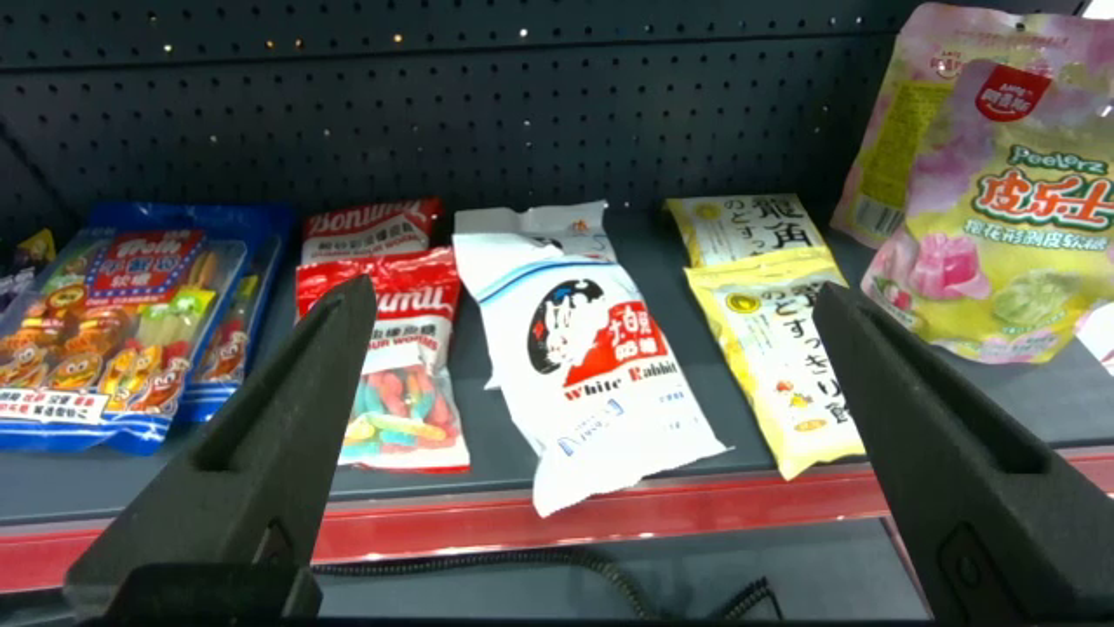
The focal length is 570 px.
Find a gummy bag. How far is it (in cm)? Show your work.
Location: (993, 270)
Edge pixels: (959, 354), (1075, 88)
Apparent span = √((1075 - 959)² + (354 - 88)²) = 290 px
Physical span ≈ 19.0 cm
Depth = focal length · physical span / apparent span = 570 · 19.0 / 290 = 37.3 cm
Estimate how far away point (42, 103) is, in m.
0.428
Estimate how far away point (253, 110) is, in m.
0.446
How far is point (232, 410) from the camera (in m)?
0.085
